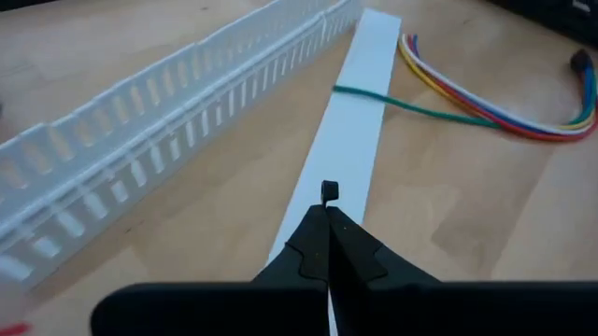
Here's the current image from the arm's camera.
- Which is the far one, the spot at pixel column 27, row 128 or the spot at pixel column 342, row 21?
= spot at pixel column 342, row 21
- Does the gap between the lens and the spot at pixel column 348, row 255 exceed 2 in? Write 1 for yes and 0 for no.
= 1
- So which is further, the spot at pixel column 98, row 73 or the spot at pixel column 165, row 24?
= spot at pixel column 165, row 24
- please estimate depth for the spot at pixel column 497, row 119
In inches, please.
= 11.6
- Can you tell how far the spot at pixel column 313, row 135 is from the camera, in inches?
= 10.2
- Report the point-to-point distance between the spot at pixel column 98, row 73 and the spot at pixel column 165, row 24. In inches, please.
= 3.9
